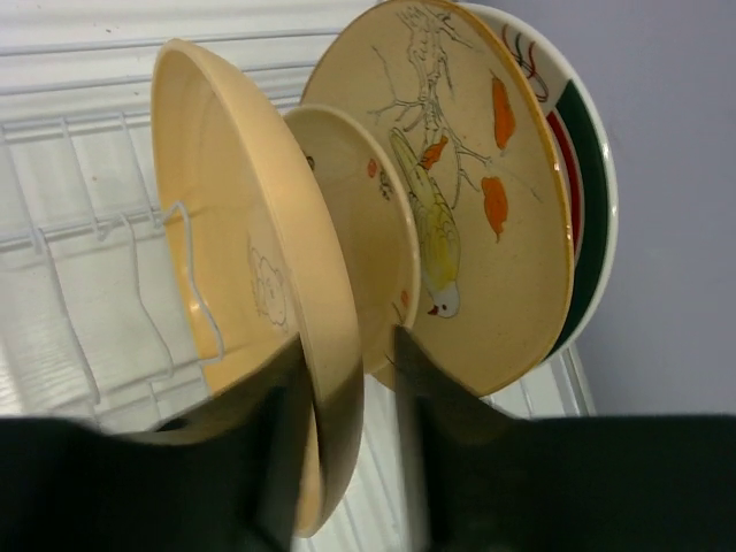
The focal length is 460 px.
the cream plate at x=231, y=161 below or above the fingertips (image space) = above
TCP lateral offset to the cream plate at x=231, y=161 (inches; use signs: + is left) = 2.2
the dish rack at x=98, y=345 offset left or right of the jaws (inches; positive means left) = 6.3
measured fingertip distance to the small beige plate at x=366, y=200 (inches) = 4.2
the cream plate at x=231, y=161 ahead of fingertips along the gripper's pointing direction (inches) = 3.6
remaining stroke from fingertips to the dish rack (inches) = 2.5
